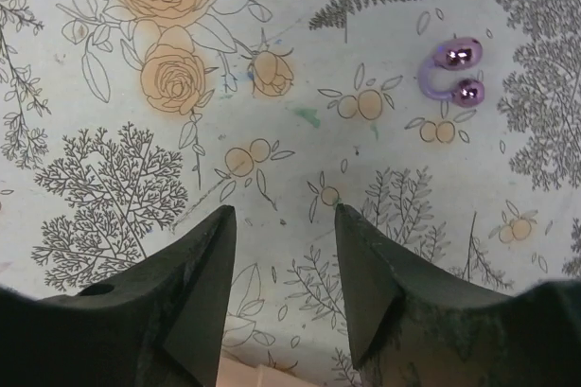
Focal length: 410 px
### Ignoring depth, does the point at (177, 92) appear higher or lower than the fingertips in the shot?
higher

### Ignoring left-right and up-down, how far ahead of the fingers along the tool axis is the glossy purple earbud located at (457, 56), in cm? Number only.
6.4

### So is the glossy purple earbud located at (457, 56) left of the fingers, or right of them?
right

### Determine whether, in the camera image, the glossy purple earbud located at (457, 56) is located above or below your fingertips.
above

